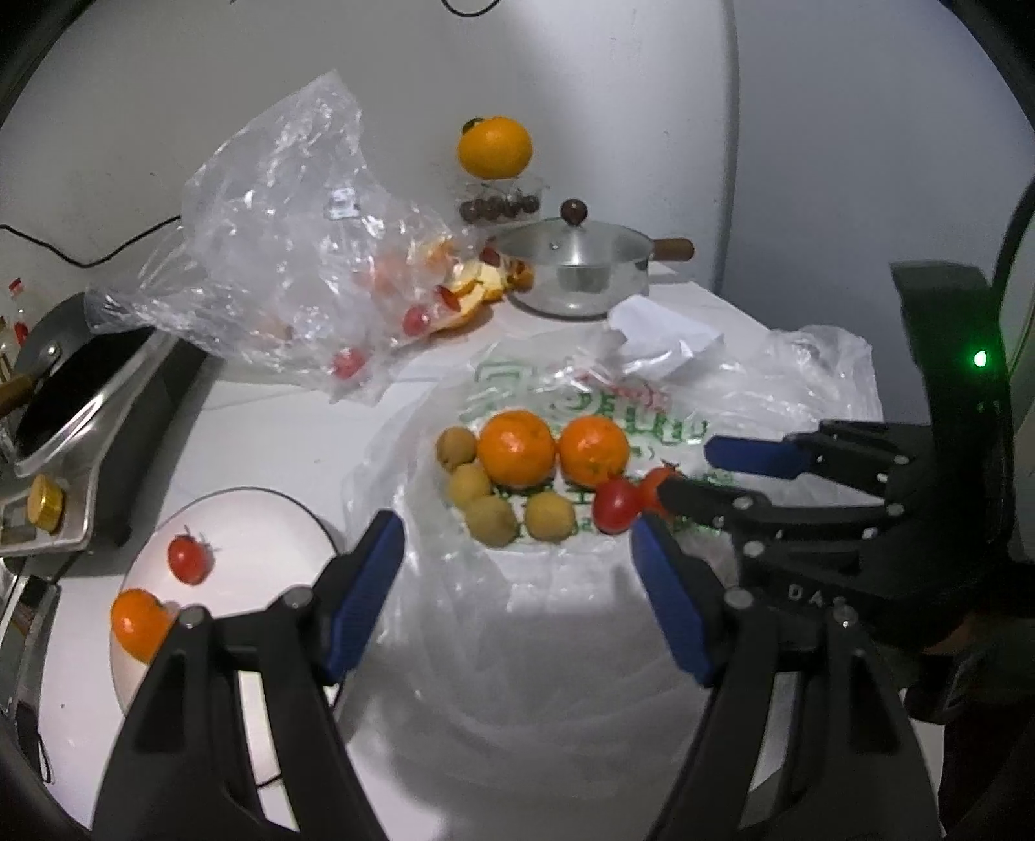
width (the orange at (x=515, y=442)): 4.2 cm
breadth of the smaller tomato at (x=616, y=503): 2.6 cm
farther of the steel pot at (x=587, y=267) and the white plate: The steel pot
